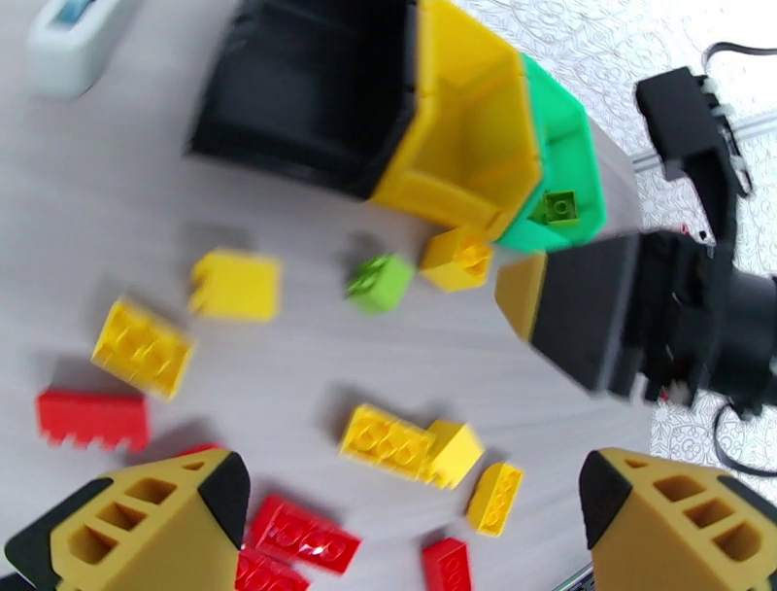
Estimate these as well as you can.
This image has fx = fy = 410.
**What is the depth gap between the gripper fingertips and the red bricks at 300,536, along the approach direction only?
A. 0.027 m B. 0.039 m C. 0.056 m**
C

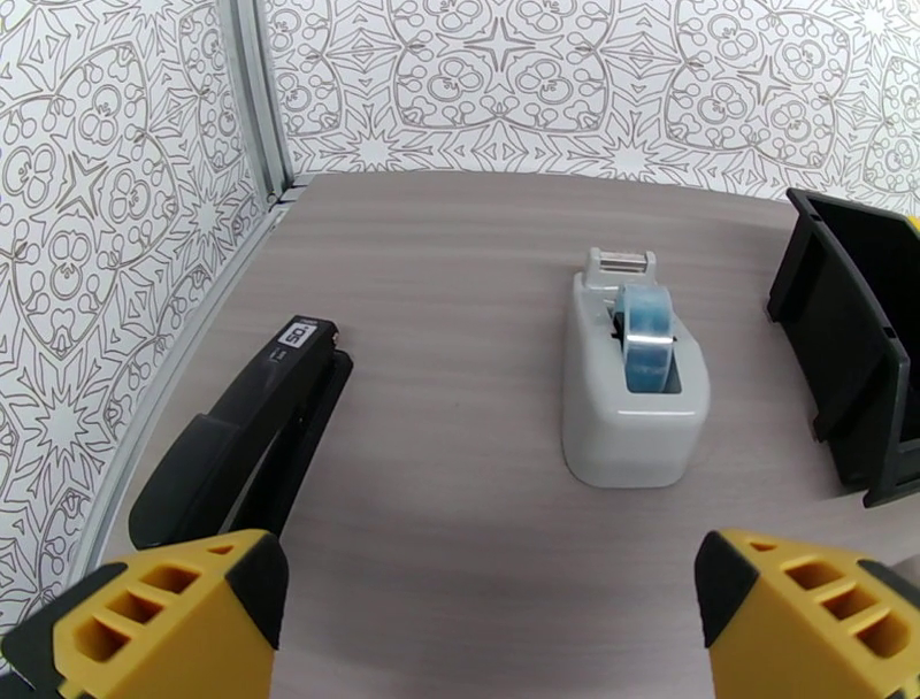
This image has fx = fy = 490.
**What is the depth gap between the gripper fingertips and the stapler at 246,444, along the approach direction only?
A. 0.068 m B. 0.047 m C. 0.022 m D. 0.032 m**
A

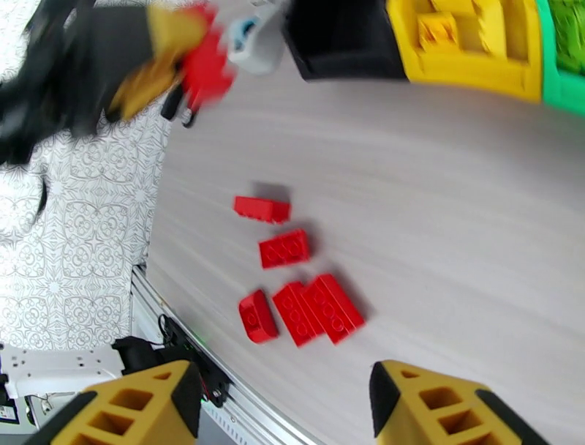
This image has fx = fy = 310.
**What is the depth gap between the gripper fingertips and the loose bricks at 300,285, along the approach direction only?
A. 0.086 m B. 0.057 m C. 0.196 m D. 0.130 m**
C

